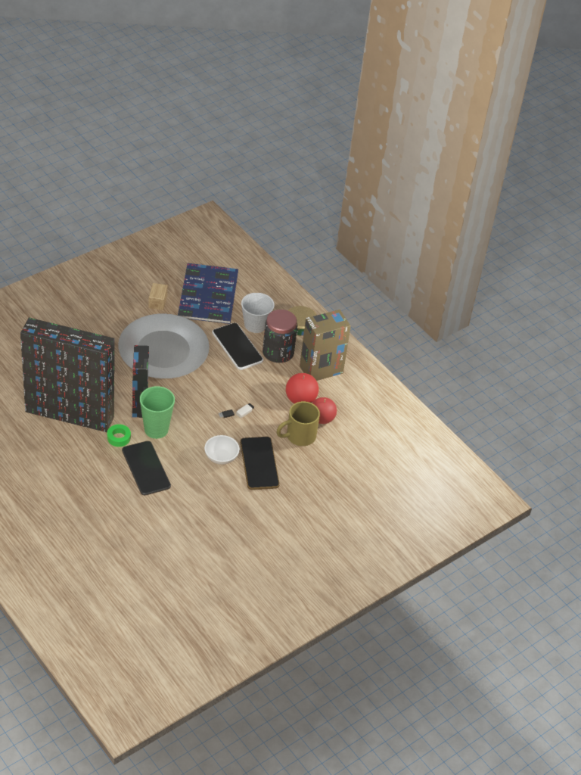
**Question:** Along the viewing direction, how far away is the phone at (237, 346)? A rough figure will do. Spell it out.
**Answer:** three hundred ninety-six centimetres

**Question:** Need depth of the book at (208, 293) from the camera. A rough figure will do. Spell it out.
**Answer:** four hundred nine centimetres

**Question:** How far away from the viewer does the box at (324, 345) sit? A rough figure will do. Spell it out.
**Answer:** three hundred eighty-two centimetres

